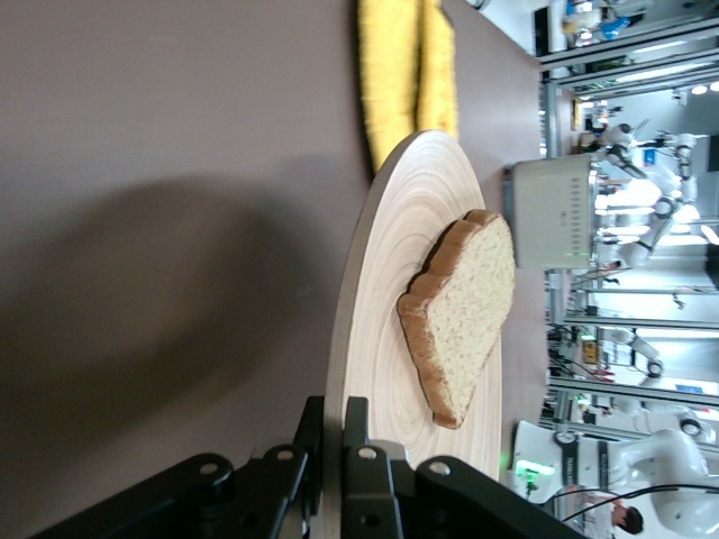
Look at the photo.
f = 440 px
Of the spot at x=162, y=489 and the bread at pixel x=466, y=309, the shallower in depth is the spot at x=162, y=489.
In this photo, of the spot at x=647, y=441 and the spot at x=108, y=250, the more distant one is the spot at x=647, y=441.
The distance of the bread at pixel x=466, y=309 from the spot at x=647, y=441 is about 105.8cm.
